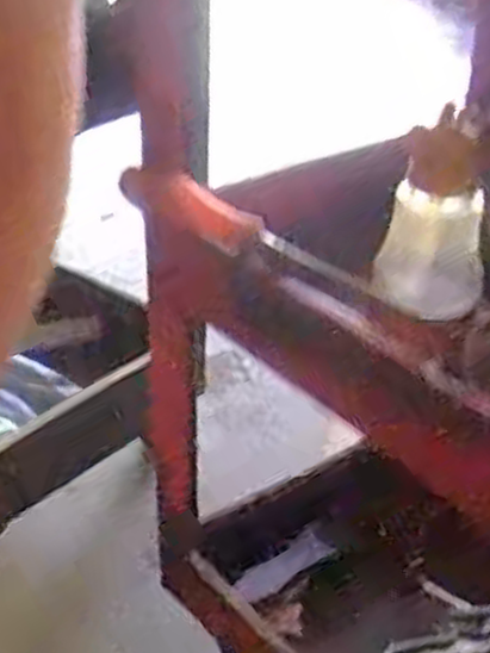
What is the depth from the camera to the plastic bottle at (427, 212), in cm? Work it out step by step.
Edge pixels: (448, 104), (445, 322)
True span across the view ≈ 12.0 cm
Apparent span = √((448 - 445)² + (322 - 104)²) = 218 px
Focal length ≈ 960 px
Depth = focal length × true span / apparent span = 960 × 12.0 / 218 = 52.8 cm
